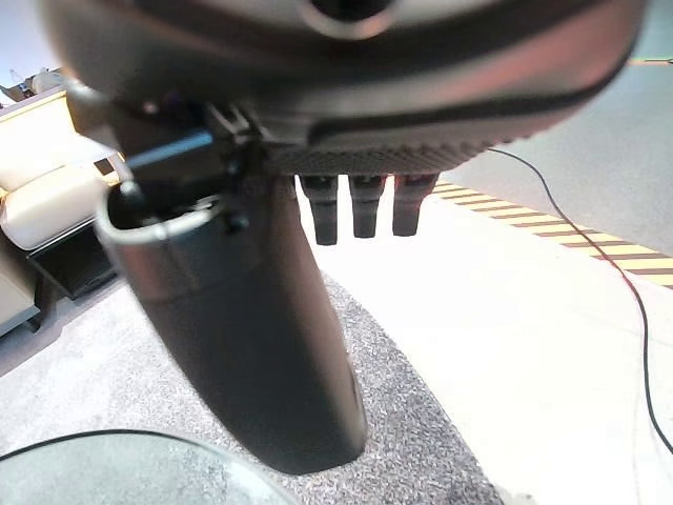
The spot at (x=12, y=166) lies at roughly 50.4 in from the camera.
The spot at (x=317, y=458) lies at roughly 2.8 in from the camera.
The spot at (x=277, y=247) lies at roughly 2.2 in from the camera.
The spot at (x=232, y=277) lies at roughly 2.1 in from the camera.
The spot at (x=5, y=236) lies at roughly 42.8 in from the camera.
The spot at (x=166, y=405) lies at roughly 26.4 in from the camera.
